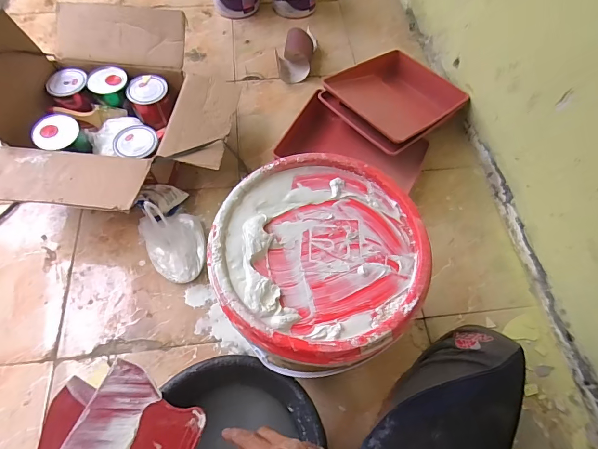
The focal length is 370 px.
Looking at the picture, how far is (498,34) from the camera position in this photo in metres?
0.93

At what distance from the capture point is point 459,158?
3.461 feet

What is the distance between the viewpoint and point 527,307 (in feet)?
2.77

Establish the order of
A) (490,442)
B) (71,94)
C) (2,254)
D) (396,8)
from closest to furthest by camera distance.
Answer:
(490,442) < (2,254) < (71,94) < (396,8)

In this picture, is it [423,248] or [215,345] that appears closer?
[423,248]

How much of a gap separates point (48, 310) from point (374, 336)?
29.91 inches

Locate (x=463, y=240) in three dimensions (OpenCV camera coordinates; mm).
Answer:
(431, 41, 957)

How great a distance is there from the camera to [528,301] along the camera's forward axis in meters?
0.85

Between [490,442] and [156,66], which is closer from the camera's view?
[490,442]

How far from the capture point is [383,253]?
0.52 m

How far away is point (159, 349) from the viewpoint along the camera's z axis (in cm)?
78.9

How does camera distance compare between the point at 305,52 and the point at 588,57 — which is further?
the point at 305,52

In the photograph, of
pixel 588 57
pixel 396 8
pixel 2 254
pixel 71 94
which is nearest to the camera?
pixel 588 57

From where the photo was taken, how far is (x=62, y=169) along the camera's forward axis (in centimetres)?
81.1

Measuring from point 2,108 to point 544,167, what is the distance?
4.119 ft

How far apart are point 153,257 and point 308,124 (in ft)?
1.81

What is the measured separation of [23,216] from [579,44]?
1.30m

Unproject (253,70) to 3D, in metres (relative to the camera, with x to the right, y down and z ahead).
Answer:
(-0.150, -0.513, 1.217)

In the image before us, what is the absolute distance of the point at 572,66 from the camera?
0.72 metres

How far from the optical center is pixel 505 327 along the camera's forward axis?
0.83 meters

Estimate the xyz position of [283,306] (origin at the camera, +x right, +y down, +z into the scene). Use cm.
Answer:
(-2.0, 10.7, 48.1)

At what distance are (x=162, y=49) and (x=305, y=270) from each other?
77.9 centimetres

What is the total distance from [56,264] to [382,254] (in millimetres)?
784
